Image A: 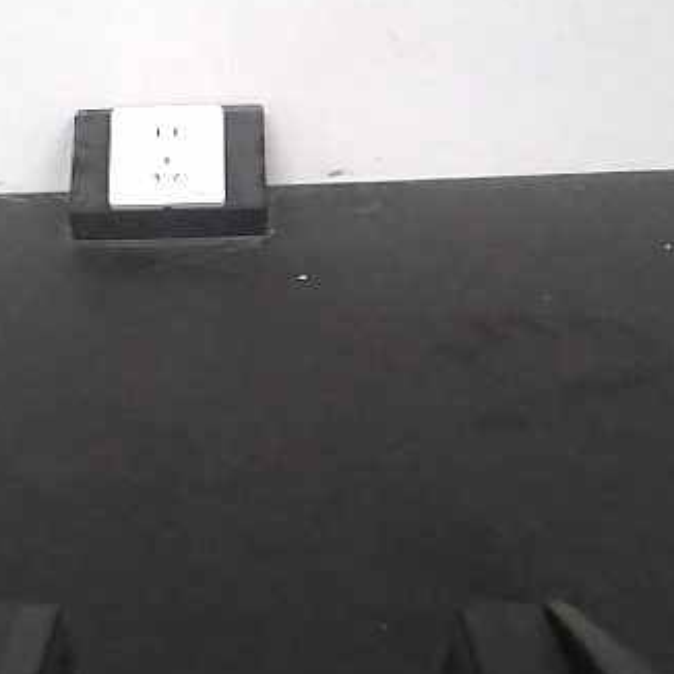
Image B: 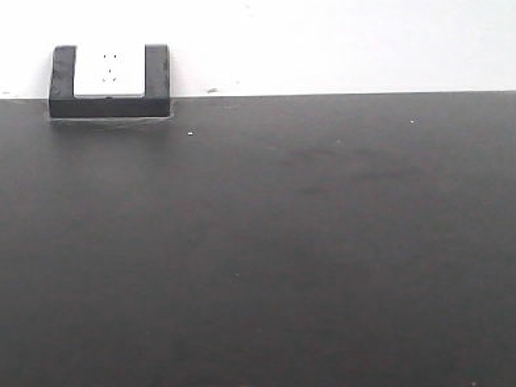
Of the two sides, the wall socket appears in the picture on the left.
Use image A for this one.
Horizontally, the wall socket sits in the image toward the left.
